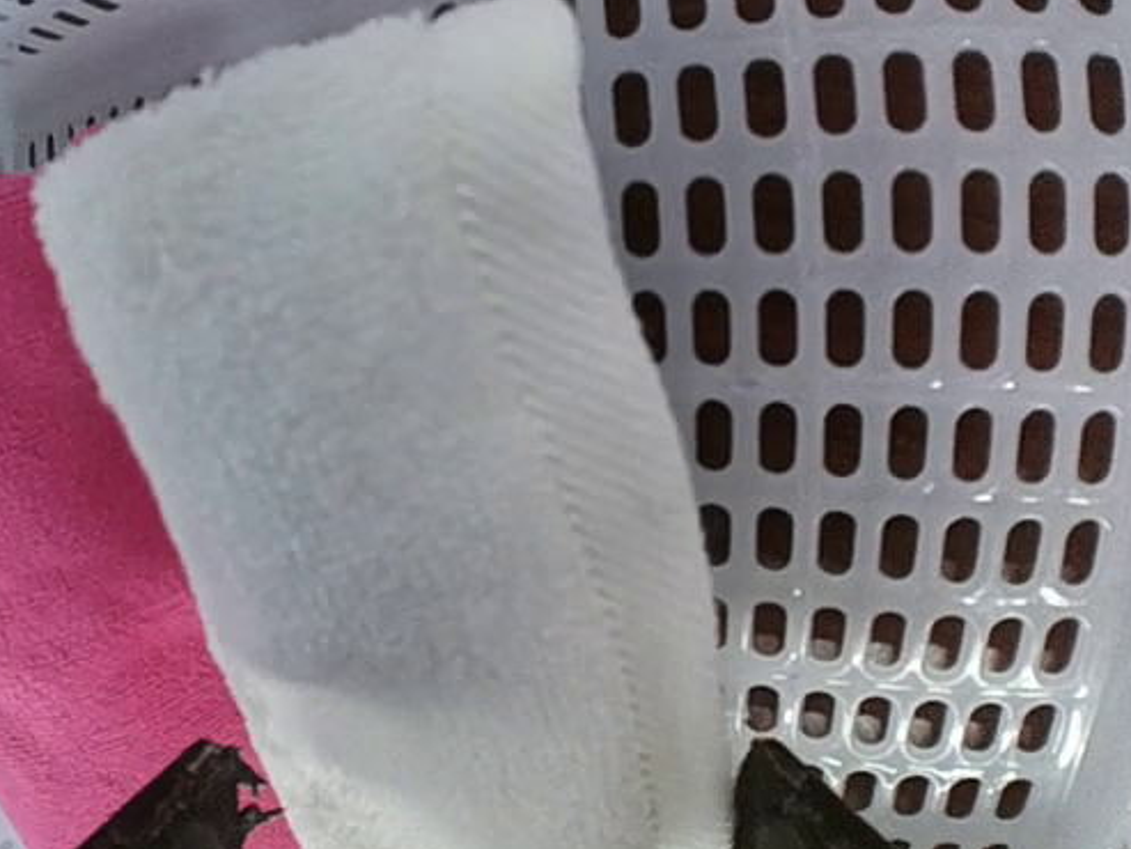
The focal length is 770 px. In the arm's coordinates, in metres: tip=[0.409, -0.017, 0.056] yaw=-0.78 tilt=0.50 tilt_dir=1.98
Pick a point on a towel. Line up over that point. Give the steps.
Towel: at (377, 636)
Going straight down, the gripper lands at: (484, 791)
Gap right in the image ≈ -0.005 m
Gap up in the image ≈ 0.032 m
Image right, in the arm's axes = (cos(yaw), sin(yaw)) = (cos(-0.78), sin(-0.78)) = (0.711, -0.703)
Image up, in the arm's axes = (-sin(yaw), cos(yaw)) = (0.703, 0.711)
Move = gap right · image right + gap up · image up = -0.005 · (0.711, -0.703) + 0.032 · (0.703, 0.711) = (0.019, 0.026) m
Target = tip + move = (0.409, -0.017) + (0.019, 0.026) = (0.428, 0.009) m
Length of the move = √(0.019² + 0.026²) = 0.032 m
Lined up already (within 0.02 m)? 0.032 ≥ 0.02, so no
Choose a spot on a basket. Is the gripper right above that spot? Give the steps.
Basket: at (886, 92)
Going straight down, the gripper lands at: (484, 791)
Gap right in the image ≈ 0.040 m
Gap up in the image ≈ 0.092 m
Image right, in the arm's axes = (cos(yaw), sin(yaw)) = (cos(-0.78), sin(-0.78)) = (0.711, -0.703)
Image up, in the arm's axes = (-sin(yaw), cos(yaw)) = (0.703, 0.711)
Move = gap right · image right + gap up · image up = 0.040 · (0.711, -0.703) + 0.092 · (0.703, 0.711) = (0.093, 0.037) m
Target = tip + move = (0.409, -0.017) + (0.093, 0.037) = (0.502, 0.020) m
Length of the move = √(0.093² + 0.037²) = 0.100 m
Lined up (within 0.02 m)? 0.100 ≥ 0.02, so no
